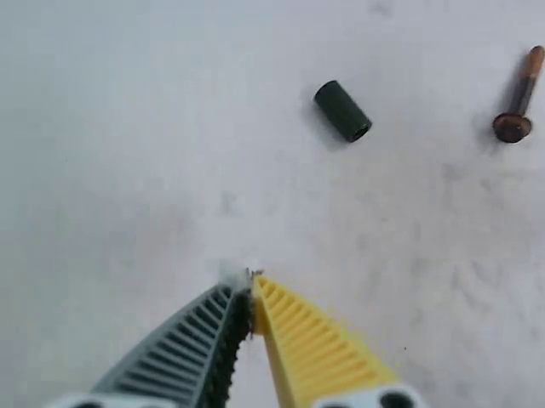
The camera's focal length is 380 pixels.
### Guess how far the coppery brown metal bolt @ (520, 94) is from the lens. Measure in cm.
Looks like 23.4 cm.

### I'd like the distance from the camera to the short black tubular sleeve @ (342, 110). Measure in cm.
It's roughly 22.2 cm from the lens.

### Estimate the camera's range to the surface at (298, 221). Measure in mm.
Roughly 218 mm.

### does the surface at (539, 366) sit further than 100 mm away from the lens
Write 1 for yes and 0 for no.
1

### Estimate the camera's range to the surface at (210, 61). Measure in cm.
I'd estimate 24.6 cm.

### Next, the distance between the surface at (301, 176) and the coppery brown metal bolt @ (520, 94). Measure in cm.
I get 14.3 cm.

